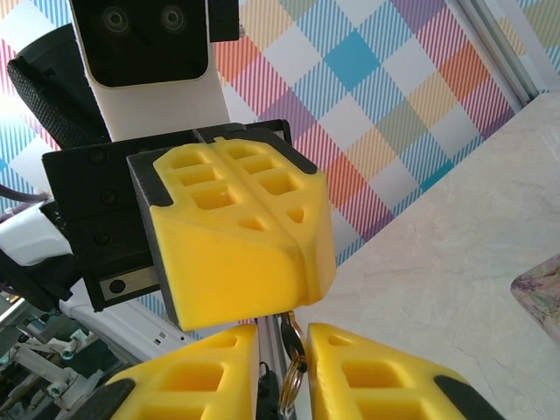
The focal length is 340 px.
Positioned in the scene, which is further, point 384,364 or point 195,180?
point 195,180

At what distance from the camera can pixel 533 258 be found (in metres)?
0.41

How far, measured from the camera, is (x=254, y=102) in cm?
69.9

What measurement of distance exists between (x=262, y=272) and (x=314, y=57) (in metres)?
0.70

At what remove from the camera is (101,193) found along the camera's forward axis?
4.83 inches

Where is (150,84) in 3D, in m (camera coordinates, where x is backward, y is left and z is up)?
(-0.125, 0.046, 0.046)

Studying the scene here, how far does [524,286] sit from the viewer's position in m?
0.29

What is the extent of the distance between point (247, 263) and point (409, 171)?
765 mm

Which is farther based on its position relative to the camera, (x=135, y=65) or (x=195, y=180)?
(x=135, y=65)

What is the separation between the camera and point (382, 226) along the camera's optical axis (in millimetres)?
793

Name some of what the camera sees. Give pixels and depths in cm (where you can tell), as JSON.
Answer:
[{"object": "shinier brassy ring", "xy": [293, 376]}, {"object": "key", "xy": [289, 329], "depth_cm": 9.3}]

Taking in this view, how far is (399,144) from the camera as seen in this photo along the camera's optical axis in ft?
2.47

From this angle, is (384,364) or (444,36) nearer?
(384,364)

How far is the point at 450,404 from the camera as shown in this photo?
0.06m

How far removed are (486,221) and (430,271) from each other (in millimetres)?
113

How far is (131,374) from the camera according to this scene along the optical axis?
0.216 feet

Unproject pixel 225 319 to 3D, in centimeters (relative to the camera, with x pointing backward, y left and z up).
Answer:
(-8.3, 1.2, -2.6)

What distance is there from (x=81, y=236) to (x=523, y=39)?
846 mm
